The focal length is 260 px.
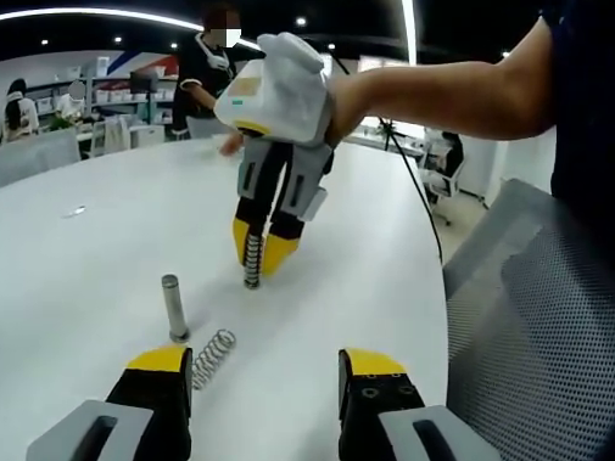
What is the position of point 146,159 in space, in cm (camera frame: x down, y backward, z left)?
(-24.6, -73.7, 54.3)

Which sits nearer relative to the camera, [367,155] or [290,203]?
[290,203]

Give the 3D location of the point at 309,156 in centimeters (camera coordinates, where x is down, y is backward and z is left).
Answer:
(-6.1, -20.6, -0.3)

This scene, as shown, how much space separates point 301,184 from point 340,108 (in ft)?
0.251

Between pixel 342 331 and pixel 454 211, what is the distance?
4156 millimetres

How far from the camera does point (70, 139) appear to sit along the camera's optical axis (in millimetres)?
706

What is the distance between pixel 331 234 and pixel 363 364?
0.293 m

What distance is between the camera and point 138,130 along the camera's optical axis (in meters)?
2.264

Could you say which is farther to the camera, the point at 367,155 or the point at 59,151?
the point at 367,155

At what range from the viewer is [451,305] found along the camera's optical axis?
303 mm

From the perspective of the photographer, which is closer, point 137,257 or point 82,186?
point 137,257

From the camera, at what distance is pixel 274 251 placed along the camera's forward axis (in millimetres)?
227

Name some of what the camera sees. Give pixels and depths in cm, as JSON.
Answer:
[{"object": "spring-sleeved pin", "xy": [250, 259], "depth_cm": 24.0}]

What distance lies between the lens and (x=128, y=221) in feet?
1.071

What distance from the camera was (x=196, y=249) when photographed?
29.1 cm

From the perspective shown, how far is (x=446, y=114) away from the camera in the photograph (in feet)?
0.739

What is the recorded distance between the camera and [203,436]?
0.351ft

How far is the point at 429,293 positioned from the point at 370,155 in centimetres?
123.3
